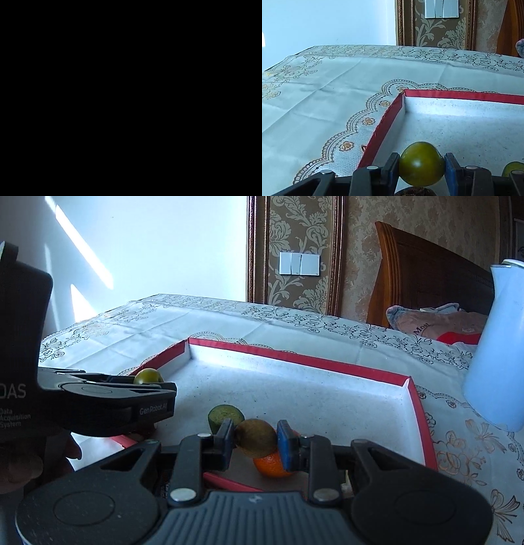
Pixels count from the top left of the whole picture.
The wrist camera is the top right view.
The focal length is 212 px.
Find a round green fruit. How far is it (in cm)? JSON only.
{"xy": [421, 163], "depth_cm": 13.5}
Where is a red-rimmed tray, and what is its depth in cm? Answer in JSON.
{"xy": [503, 98], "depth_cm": 26.5}
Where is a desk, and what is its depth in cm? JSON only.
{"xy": [311, 100], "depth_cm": 32.3}
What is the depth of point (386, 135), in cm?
22.0
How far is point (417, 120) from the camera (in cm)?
27.0
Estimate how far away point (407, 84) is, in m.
0.374
